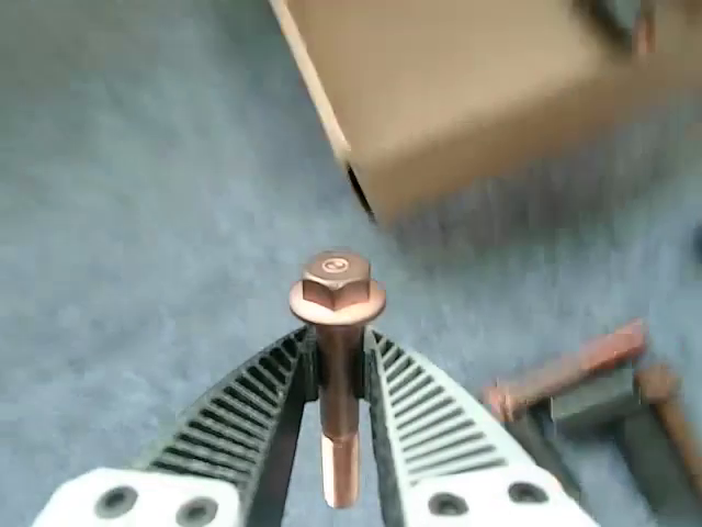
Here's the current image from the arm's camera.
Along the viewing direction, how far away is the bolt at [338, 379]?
4.7 inches
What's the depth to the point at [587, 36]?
10.1 inches
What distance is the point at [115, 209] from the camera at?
11.4 inches
